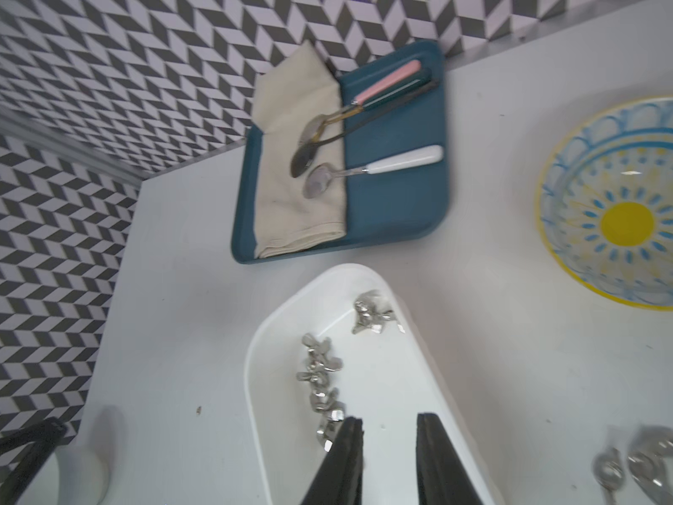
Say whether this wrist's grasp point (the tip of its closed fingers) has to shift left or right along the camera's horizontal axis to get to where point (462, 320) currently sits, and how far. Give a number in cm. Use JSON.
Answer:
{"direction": "right", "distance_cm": 9.3}

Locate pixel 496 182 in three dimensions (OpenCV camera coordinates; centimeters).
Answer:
(14.3, -5.8, 24.1)

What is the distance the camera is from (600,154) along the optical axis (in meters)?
0.184

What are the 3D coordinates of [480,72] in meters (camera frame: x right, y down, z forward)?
(0.146, -0.170, 0.277)

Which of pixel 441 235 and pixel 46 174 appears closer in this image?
pixel 441 235

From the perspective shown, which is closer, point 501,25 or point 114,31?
point 501,25

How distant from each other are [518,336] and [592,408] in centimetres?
5.9

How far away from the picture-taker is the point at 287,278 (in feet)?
1.124

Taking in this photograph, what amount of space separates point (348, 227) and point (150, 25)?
326 millimetres

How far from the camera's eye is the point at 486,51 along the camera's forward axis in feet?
0.939

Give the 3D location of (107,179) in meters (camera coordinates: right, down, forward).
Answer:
(-0.483, -0.144, 0.649)

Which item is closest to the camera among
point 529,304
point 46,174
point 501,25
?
point 529,304

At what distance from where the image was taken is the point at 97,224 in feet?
2.061

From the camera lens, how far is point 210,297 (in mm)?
407

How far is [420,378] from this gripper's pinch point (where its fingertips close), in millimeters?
159

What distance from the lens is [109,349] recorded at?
52.4 cm

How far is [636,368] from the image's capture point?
0.546 feet

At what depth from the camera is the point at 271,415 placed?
258mm

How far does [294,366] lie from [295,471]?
0.083 m

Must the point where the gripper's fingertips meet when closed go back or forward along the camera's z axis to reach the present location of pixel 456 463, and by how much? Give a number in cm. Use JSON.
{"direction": "back", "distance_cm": 2.9}

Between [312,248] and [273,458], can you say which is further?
[312,248]

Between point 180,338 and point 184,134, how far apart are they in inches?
13.04

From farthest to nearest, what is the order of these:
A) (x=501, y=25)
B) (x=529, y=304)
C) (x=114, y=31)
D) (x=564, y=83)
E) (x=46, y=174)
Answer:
1. (x=46, y=174)
2. (x=114, y=31)
3. (x=501, y=25)
4. (x=564, y=83)
5. (x=529, y=304)

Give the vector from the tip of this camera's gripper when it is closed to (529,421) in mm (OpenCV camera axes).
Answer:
(125, 60, 96)

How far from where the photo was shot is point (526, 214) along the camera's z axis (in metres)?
0.222

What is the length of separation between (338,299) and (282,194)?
0.151 m
